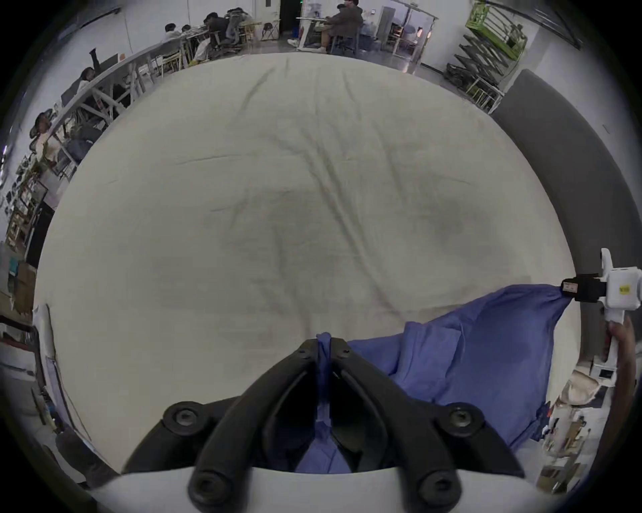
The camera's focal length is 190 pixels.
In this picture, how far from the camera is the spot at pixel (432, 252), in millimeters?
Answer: 221 mm
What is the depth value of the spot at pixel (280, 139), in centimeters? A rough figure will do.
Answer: 26 cm
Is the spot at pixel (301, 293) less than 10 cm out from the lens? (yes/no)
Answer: no
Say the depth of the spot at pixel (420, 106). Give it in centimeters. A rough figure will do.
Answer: 40 cm
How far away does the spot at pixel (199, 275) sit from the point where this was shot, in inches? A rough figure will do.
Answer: 7 in
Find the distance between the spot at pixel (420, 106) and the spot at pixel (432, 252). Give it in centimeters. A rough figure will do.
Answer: 51 cm
